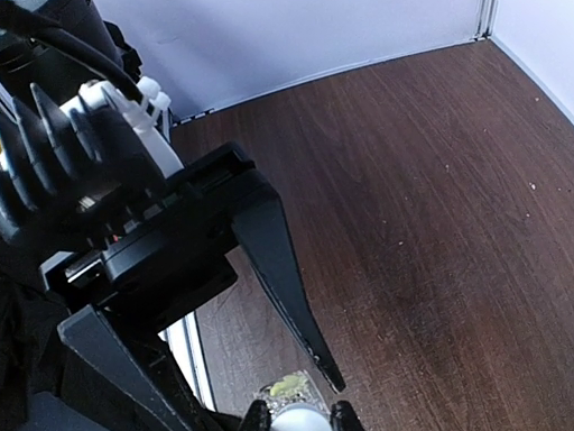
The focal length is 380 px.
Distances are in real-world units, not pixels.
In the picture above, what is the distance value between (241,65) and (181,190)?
23.54 inches

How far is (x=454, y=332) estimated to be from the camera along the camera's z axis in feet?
1.365

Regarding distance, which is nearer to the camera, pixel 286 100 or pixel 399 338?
pixel 399 338

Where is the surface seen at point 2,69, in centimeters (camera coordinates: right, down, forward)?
(-12.2, -6.3, 12.3)

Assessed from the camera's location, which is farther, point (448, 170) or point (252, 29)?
point (252, 29)

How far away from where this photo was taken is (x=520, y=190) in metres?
0.497

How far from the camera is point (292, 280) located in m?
0.135

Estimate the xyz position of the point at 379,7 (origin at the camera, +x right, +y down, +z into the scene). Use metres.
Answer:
(0.177, -0.402, 0.646)

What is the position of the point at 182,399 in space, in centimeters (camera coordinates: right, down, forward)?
(-4.5, 7.7, 14.4)

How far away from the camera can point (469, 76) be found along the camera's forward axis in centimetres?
63.6

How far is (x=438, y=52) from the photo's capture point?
0.683 metres

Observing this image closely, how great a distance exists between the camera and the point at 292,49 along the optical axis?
26.80 inches

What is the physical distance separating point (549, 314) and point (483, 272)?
110 millimetres

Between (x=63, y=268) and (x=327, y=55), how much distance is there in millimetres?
689

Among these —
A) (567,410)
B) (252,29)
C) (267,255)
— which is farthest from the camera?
(252,29)

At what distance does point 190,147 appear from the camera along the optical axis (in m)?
0.645

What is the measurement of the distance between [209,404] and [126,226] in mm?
356

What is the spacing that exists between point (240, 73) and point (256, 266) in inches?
24.76

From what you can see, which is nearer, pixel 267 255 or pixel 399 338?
pixel 267 255

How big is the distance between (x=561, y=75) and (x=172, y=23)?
718 millimetres

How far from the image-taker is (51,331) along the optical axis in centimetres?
41.3

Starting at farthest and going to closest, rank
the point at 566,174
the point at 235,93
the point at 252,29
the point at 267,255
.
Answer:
the point at 235,93
the point at 252,29
the point at 566,174
the point at 267,255

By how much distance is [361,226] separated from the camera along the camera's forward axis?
1.679 feet
